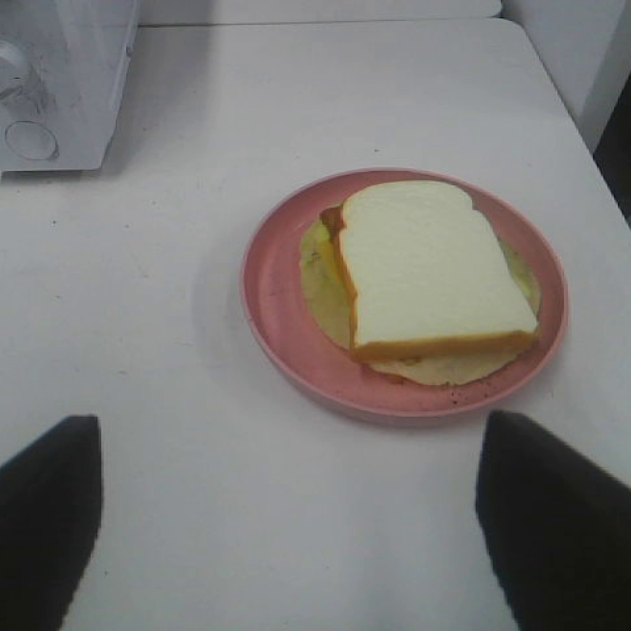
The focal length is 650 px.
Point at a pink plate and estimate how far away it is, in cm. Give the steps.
Location: (318, 367)
Endpoints: (242, 297), (567, 297)
Size in pixels = 567 − 242 = 325 px
Actual size ≈ 20.7 cm
Distance from the camera = focal length × actual size ÷ size in pixels = 650 × 20.7 ÷ 325 = 41.4 cm
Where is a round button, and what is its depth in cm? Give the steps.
Location: (32, 141)
Endpoints: (5, 140), (55, 140)
Size in pixels = 55 − 5 = 50 px
Actual size ≈ 3.6 cm
Distance from the camera = focal length × actual size ÷ size in pixels = 650 × 3.6 ÷ 50 = 46.8 cm
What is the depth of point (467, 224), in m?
0.43
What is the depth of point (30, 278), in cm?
46.8
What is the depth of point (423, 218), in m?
0.43
